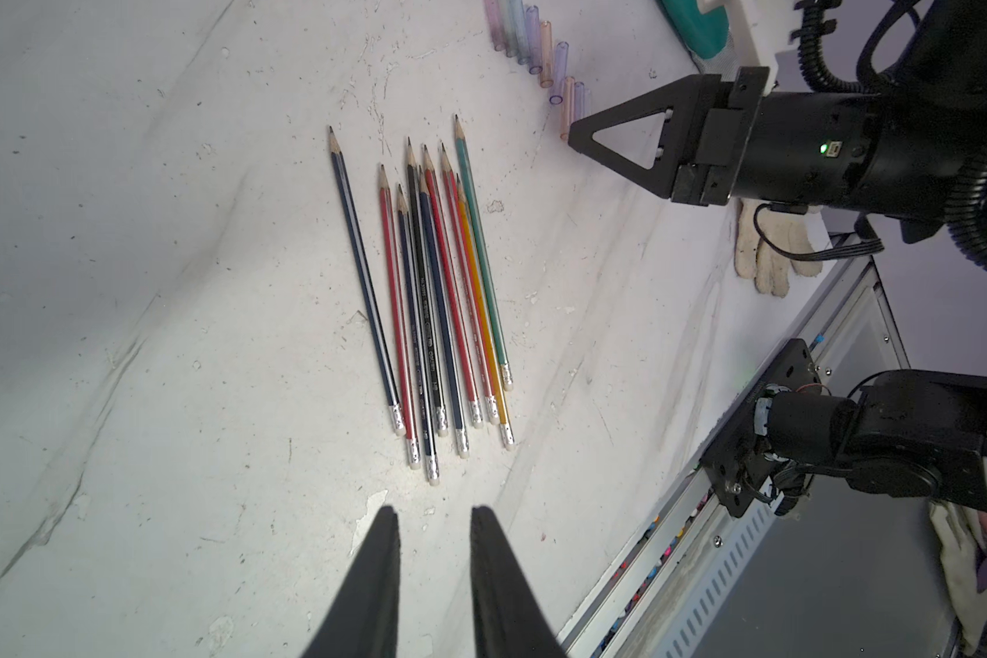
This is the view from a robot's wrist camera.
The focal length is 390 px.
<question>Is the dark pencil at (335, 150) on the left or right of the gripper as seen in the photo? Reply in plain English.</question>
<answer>The side of the gripper that the dark pencil at (335, 150) is on is the left.</answer>
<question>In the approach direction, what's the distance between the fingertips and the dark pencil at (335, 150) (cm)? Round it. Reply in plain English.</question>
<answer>Projected onto the approach axis, the distance from the fingertips to the dark pencil at (335, 150) comes to 20 cm.</answer>
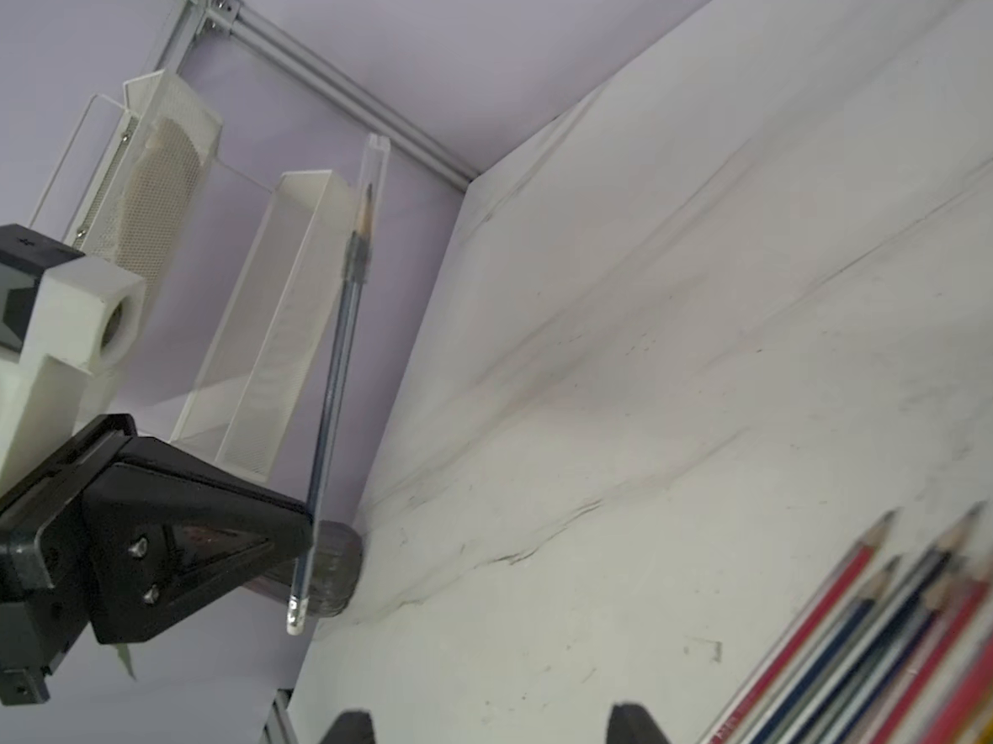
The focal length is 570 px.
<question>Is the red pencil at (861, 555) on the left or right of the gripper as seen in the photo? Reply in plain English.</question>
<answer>The side of the gripper that the red pencil at (861, 555) is on is the right.</answer>
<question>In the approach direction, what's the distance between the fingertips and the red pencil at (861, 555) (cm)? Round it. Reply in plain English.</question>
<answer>Projected onto the approach axis, the distance from the fingertips to the red pencil at (861, 555) comes to 11 cm.</answer>
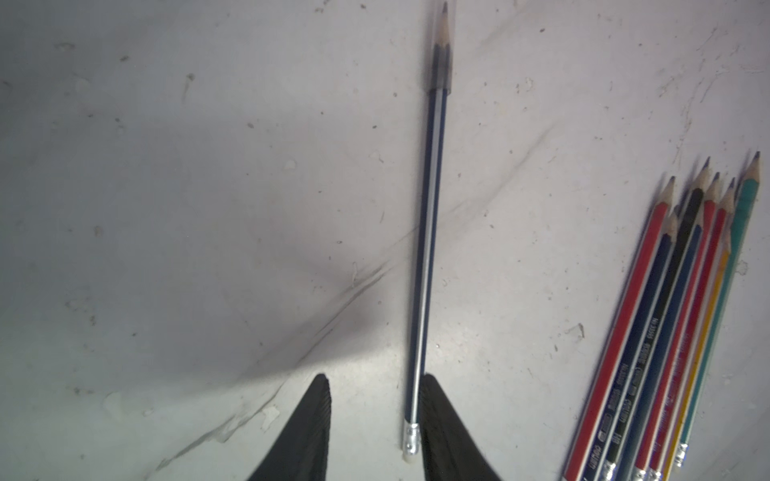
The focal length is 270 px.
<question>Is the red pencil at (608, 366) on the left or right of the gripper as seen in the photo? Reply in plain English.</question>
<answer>The side of the gripper that the red pencil at (608, 366) is on is the right.</answer>
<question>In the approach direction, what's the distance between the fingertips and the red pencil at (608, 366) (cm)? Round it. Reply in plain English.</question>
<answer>Projected onto the approach axis, the distance from the fingertips to the red pencil at (608, 366) comes to 4 cm.</answer>
